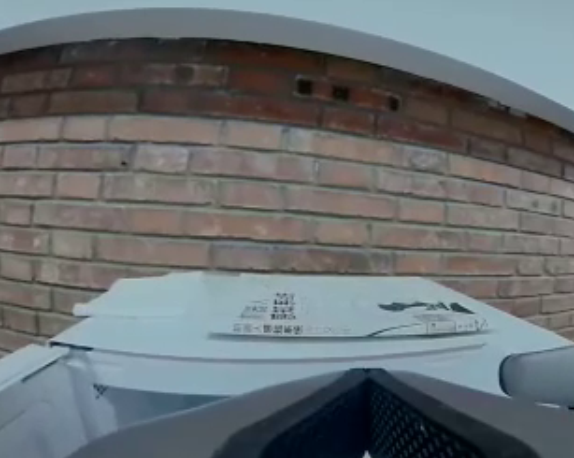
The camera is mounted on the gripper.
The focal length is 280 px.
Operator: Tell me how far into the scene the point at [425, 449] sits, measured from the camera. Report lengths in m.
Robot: approx. 0.059 meters
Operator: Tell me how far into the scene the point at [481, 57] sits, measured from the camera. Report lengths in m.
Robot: approx. 0.406 meters
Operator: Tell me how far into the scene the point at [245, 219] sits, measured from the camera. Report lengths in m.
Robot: approx. 0.546 meters
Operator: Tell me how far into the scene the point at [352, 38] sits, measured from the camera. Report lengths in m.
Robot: approx. 0.427 meters
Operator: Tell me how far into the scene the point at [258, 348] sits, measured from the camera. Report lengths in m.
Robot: approx. 0.197 meters
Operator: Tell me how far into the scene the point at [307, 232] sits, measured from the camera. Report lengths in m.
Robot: approx. 0.550 meters
